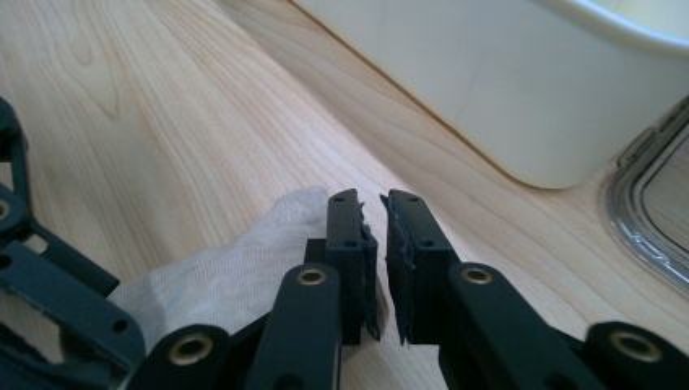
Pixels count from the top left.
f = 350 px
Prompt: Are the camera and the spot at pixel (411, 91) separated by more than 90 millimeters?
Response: yes

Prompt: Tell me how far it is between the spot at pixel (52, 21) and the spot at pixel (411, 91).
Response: around 218 millimeters

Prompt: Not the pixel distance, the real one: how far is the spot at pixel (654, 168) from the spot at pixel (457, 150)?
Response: around 91 millimeters

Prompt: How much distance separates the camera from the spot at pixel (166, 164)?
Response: around 156 millimeters

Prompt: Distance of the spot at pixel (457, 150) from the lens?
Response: around 170 millimeters

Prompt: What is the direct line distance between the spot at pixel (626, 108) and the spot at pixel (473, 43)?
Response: around 56 millimeters

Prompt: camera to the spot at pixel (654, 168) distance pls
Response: around 164 millimeters

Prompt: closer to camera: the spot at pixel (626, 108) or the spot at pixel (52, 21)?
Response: the spot at pixel (626, 108)

